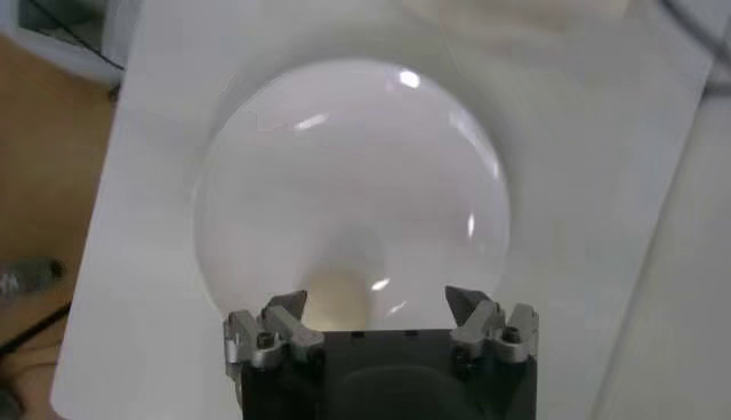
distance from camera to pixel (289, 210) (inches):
15.0
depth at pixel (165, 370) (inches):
15.2
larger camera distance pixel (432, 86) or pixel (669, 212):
pixel (669, 212)
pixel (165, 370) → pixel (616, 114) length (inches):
21.9
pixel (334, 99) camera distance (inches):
14.2
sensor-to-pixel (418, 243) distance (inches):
15.8
